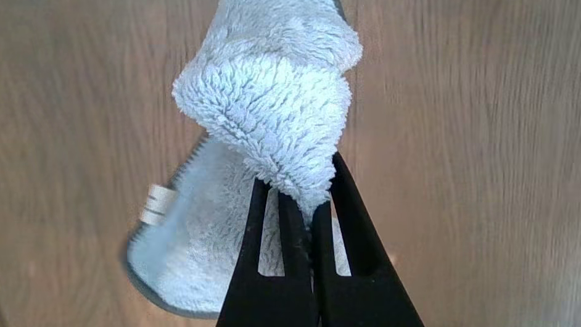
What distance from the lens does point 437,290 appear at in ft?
1.421

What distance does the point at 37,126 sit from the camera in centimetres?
32.5

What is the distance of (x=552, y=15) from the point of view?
14.01 inches

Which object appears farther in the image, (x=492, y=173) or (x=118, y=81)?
(x=492, y=173)

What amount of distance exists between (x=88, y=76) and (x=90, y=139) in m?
0.053

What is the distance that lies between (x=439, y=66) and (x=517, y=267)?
235 mm

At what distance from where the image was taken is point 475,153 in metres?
0.387

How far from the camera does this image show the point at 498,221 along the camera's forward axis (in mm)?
412

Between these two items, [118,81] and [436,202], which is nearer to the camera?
[118,81]

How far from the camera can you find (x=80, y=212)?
353mm

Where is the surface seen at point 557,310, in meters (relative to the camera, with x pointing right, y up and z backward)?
(0.296, -0.164, -0.456)

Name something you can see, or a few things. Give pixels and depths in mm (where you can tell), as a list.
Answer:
- cloth [266,100]
- floor [488,131]: 382 mm

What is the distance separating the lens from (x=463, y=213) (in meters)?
0.406

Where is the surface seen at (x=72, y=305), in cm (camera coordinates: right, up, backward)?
(-22.0, -14.3, -38.5)

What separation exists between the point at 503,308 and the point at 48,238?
1.567 feet

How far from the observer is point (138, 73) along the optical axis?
32.5cm

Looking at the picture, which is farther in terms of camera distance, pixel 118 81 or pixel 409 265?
pixel 409 265

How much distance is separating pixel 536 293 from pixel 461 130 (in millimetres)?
214
